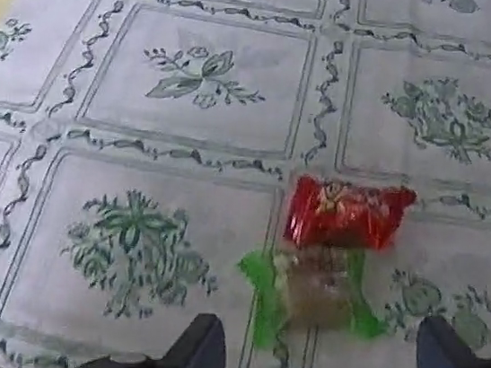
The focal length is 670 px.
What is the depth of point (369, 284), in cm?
22.6
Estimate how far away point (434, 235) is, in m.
0.241
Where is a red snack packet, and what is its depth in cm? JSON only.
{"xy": [324, 212], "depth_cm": 22.7}
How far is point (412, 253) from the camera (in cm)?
23.5
